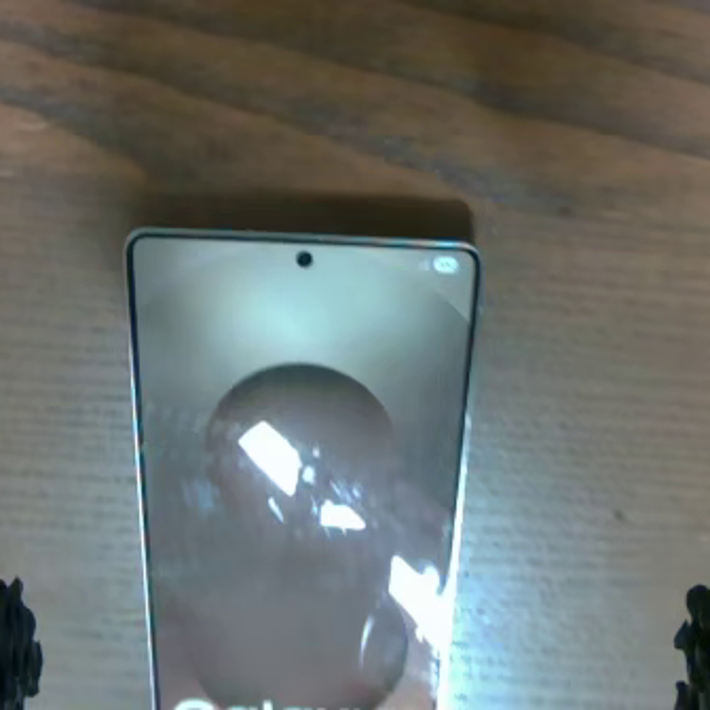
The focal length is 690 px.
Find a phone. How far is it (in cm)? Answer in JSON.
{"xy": [305, 330], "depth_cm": 15.2}
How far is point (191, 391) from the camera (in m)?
0.156
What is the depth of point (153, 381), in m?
0.154
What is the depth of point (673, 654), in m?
0.197
